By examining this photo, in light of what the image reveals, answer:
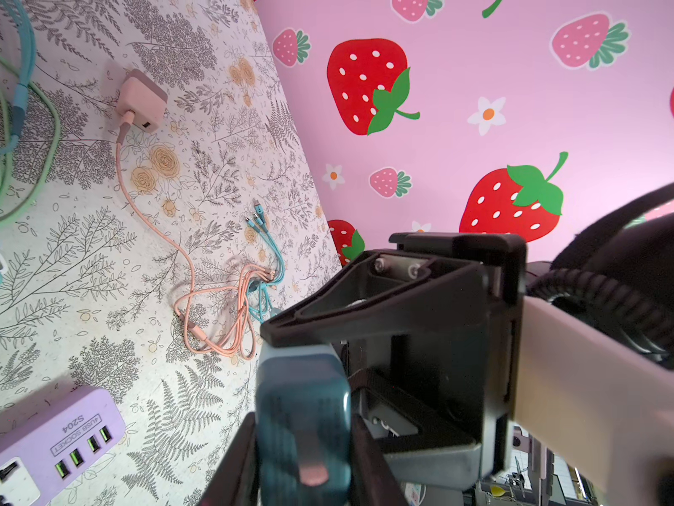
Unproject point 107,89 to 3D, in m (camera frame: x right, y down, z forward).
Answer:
(-0.248, -0.166, 0.285)

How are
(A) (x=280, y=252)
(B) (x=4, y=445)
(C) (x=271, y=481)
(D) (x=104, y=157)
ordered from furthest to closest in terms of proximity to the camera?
(A) (x=280, y=252)
(D) (x=104, y=157)
(B) (x=4, y=445)
(C) (x=271, y=481)

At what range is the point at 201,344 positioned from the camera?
338 mm

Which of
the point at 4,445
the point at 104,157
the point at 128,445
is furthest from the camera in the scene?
the point at 104,157

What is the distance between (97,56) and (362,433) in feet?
1.351

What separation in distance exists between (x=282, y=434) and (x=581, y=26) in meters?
0.683

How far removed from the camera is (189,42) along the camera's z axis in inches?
15.77

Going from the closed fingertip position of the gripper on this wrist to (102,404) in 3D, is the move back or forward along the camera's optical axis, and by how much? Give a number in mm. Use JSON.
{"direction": "forward", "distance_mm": 122}

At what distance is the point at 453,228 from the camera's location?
0.675 m

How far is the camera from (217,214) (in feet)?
1.292

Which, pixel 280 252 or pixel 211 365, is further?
pixel 280 252

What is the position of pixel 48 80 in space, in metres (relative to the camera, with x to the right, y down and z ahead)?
(-0.267, -0.150, 0.238)

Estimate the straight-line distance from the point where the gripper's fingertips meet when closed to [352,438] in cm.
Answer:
2.1

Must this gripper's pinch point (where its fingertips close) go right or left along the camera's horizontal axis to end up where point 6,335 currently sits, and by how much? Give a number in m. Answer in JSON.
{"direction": "left", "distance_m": 0.242}

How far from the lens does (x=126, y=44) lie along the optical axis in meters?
0.312

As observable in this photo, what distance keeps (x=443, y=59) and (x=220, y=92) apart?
1.346 feet

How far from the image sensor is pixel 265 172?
51.4 centimetres

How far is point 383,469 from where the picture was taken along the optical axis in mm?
67

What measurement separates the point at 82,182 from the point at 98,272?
0.083 metres

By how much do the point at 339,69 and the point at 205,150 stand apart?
373mm

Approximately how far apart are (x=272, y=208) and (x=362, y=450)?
47.8 centimetres

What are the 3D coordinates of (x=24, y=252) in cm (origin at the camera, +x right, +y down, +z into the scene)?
(-25.5, -0.1, 20.3)

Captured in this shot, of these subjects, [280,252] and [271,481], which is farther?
[280,252]

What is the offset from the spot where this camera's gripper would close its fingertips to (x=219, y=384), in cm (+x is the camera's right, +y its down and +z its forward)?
(-14.5, 10.8, 25.8)

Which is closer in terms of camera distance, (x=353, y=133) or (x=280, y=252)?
(x=280, y=252)

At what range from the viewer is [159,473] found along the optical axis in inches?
10.55

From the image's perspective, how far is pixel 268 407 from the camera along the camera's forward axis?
7.0cm
